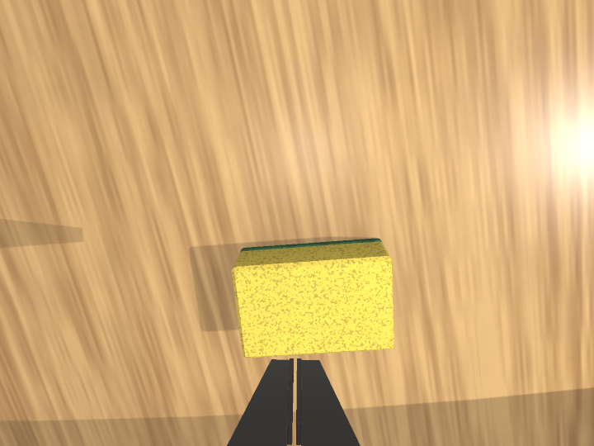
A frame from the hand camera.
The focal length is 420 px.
**Question:** Now find how far the point at x=409, y=34 is from the sponge at x=314, y=298. Give it in mm.
**Answer:** 156 millimeters.

**Question:** The sponge at x=314, y=298 is how far from the camera, in mm?
**Answer:** 238 millimeters.

**Question:** Looking at this photo, what's the depth of the point at x=409, y=34, in mm?
**Answer:** 235 millimeters.

**Question:** How far does the camera sit from the point at x=346, y=190, in mm?
**Answer:** 258 millimeters.

**Question:** Compute the depth of the point at x=108, y=205 in camera coordinates. Give it in mm.
**Answer:** 264 millimeters.

**Question:** Can you tell how far the point at x=132, y=100 is from the camera, in mm?
**Answer:** 247 millimeters.

